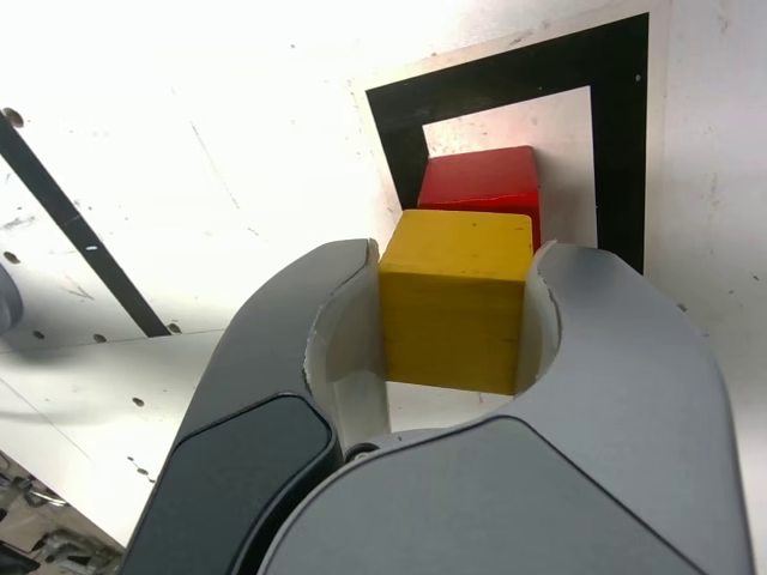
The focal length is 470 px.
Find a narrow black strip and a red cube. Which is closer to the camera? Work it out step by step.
Narrow black strip: at (72, 222), depth ~ 25.1 cm
Red cube: at (479, 189), depth ~ 15.8 cm
Comparison: 15.8 < 25.1
Answer: red cube
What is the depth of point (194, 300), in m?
0.27
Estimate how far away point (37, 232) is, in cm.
26.1
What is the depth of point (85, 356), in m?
0.33
